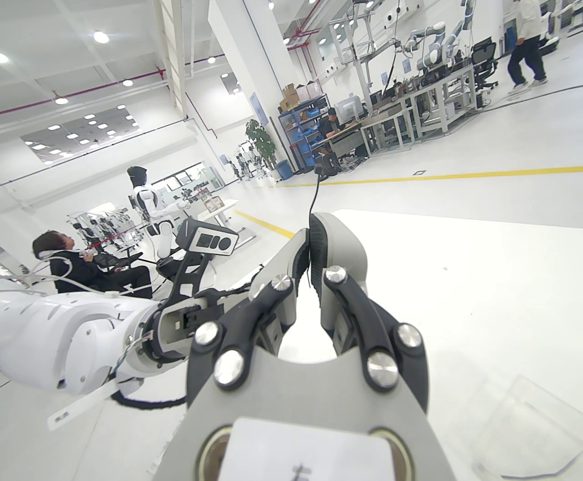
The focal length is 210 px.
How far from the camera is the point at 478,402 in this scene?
23.2 centimetres

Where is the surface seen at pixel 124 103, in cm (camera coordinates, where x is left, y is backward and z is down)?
(500.2, -550.9, -330.4)

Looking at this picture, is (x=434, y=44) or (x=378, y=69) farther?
(x=378, y=69)

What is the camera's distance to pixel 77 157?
5.112m

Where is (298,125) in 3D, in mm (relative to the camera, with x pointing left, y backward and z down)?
(240, -4472, -2189)

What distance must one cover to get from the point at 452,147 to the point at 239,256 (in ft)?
10.409

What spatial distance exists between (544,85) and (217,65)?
7159mm

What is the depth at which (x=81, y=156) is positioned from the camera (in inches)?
202.29

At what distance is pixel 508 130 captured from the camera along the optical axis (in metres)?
2.434

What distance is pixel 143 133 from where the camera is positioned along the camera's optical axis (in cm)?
557.1

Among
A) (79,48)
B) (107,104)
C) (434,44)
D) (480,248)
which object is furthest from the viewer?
(107,104)

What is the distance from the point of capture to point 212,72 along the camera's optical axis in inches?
225.55

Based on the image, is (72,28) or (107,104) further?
(107,104)

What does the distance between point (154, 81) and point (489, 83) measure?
838.2 cm

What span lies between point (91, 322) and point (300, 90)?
5123 mm

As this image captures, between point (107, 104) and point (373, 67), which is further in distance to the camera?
point (107, 104)

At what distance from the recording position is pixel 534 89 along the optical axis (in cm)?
321.0

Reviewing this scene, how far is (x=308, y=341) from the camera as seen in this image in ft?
1.275

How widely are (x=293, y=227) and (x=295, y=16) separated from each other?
6262mm

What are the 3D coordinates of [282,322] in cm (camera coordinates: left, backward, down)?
(1.1, -8.4, 4.0)

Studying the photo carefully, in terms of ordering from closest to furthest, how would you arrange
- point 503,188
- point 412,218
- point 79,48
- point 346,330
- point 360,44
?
point 346,330
point 412,218
point 503,188
point 360,44
point 79,48

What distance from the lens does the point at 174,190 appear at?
568.4 cm

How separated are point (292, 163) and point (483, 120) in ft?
11.810
